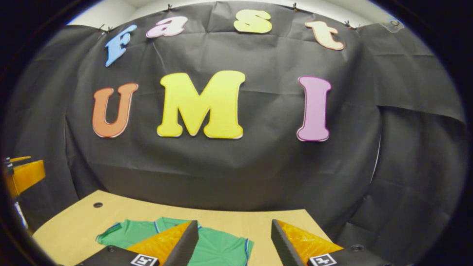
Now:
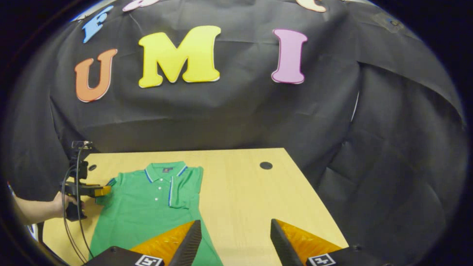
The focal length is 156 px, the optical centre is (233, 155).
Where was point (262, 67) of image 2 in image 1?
[287, 124]
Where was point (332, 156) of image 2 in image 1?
[353, 211]
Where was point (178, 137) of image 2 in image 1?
[194, 194]
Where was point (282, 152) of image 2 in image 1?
[303, 213]
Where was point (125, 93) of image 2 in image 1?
[142, 138]
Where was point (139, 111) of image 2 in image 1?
[154, 161]
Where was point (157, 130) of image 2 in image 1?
[171, 184]
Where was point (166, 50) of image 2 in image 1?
[188, 96]
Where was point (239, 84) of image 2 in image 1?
[262, 143]
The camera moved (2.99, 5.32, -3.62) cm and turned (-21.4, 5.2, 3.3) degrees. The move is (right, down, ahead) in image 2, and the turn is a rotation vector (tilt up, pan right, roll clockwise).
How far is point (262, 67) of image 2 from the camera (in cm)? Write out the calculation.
Same point in image 1: (287, 124)
Lens distortion: too large to triangulate
Depth by eye: about 53.4 cm
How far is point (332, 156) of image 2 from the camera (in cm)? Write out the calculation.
Same point in image 1: (353, 211)
Lens distortion: too large to triangulate
Depth by eye: about 80.6 cm
